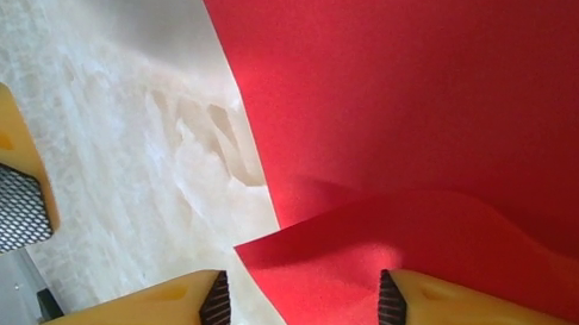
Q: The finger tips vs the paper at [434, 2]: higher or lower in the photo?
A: The finger tips are lower in the photo.
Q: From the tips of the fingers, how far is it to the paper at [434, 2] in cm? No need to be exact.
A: 6 cm, roughly.
